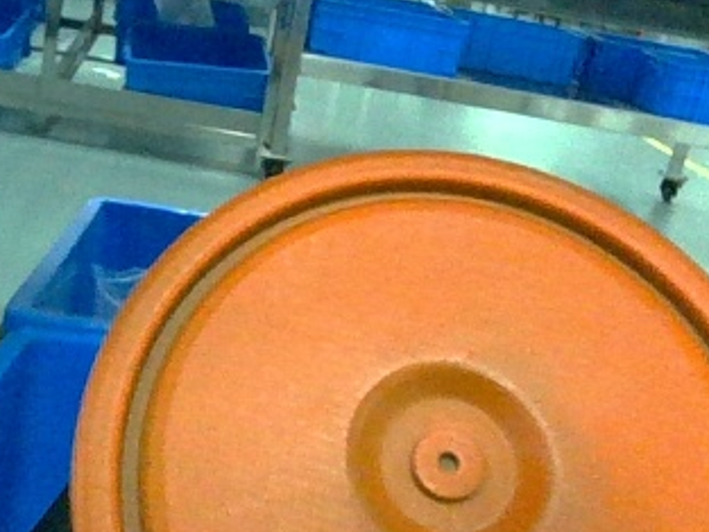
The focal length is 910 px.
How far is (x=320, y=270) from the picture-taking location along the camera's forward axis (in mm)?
65

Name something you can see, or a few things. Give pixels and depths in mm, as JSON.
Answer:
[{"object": "orange cap", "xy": [447, 465], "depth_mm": 65}]

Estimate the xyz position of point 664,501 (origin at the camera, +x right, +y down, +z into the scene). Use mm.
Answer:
(21, 16, 67)

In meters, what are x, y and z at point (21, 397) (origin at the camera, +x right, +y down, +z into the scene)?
(-0.206, 0.082, 0.545)

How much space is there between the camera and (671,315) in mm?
68

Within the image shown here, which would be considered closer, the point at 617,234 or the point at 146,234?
the point at 617,234

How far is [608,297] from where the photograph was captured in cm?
6.7

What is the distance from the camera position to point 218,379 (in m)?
0.064

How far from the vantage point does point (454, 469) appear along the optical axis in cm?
6.5

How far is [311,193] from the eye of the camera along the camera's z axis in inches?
2.56

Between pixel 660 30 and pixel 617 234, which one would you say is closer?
pixel 617 234

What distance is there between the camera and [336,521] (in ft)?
0.212

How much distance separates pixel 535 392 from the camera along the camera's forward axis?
0.066 metres

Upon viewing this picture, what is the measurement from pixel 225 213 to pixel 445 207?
16 millimetres

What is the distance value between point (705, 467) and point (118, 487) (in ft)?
0.134

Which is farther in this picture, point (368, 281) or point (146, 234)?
point (146, 234)
